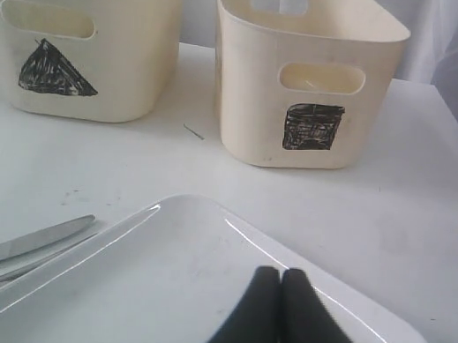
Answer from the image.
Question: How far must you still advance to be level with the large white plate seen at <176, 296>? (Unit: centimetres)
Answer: 14 centimetres

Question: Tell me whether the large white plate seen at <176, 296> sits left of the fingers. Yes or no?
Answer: Yes

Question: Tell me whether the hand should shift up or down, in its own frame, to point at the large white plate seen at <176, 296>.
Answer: Down

